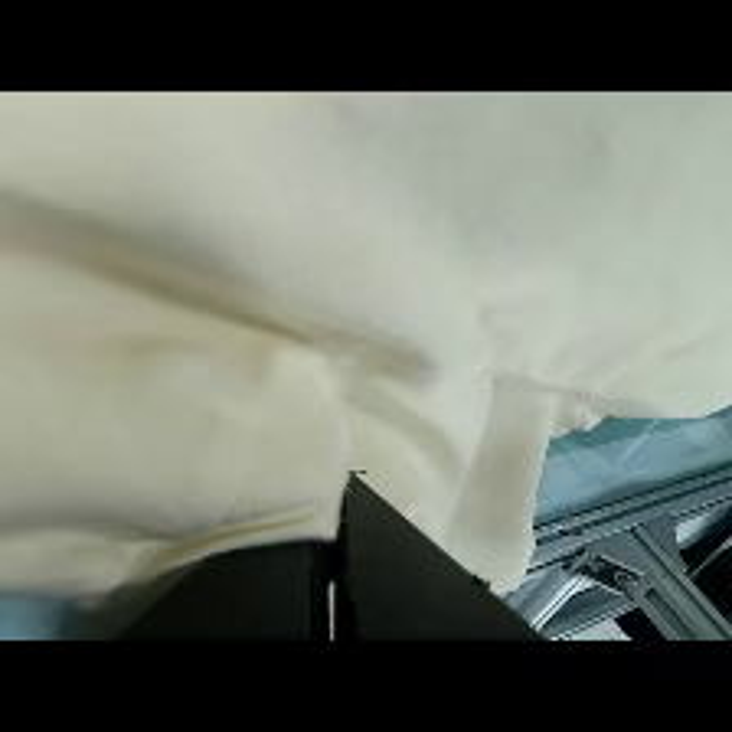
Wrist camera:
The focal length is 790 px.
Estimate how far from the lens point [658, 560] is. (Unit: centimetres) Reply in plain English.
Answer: It's roughly 38.3 centimetres from the lens.
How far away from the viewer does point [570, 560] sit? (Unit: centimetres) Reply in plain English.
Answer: 35.8 centimetres or so.
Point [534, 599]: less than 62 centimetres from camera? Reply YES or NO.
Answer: YES
